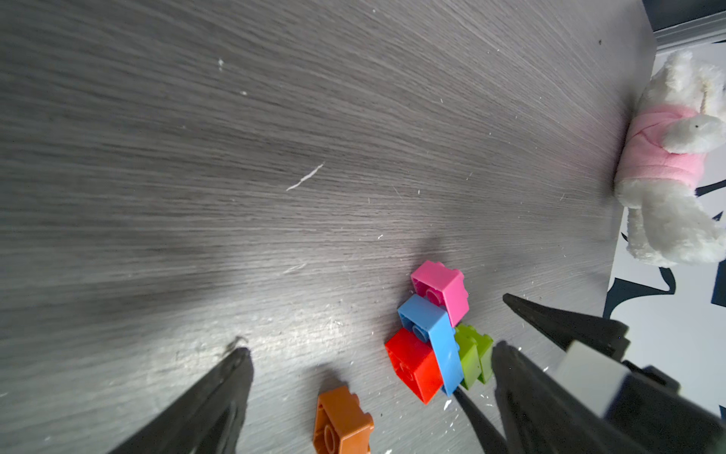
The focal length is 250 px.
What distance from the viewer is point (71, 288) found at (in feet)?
0.297

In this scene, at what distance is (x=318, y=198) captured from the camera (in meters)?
0.138

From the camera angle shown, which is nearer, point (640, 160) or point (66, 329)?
point (66, 329)

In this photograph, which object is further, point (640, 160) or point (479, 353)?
point (640, 160)

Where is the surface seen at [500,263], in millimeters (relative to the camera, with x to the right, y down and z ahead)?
(135, 41, 259)

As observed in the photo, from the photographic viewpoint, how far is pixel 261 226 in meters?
0.124

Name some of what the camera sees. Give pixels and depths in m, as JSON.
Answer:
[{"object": "pink brick", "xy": [441, 285], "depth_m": 0.165}, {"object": "red brick", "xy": [412, 365], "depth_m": 0.157}, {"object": "loose orange plastic brick", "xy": [341, 420], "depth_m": 0.140}, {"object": "blue brick", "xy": [436, 341], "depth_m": 0.161}]

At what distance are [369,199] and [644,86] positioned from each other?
66.0 cm

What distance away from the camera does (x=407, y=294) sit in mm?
188

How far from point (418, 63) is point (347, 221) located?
0.107 metres

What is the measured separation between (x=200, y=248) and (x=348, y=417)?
0.115 meters

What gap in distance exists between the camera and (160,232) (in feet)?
0.336

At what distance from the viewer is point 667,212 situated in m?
0.355

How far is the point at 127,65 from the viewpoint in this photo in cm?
9.1

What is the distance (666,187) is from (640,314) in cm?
32.5

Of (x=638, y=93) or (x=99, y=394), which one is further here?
(x=638, y=93)

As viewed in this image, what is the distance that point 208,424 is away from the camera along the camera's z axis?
0.241 ft

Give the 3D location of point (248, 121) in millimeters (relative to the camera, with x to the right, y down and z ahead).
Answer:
(-54, -42, 115)
